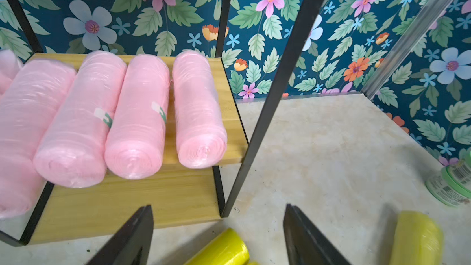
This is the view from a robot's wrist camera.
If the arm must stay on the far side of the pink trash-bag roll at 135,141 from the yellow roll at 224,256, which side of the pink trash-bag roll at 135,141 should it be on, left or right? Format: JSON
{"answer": "left"}
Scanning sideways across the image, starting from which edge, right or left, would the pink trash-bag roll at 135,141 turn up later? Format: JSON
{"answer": "right"}
